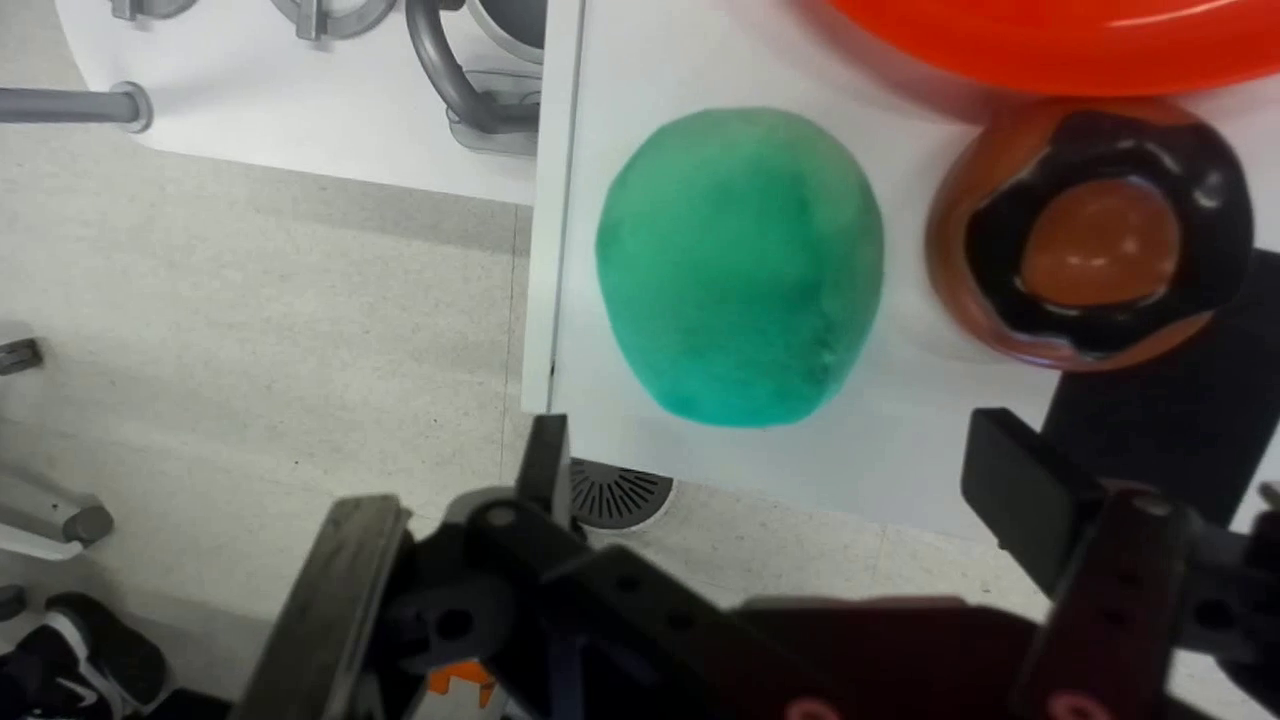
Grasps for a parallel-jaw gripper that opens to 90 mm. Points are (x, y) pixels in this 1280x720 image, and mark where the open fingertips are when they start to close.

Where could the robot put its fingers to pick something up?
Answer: [[586, 161], [901, 358]]

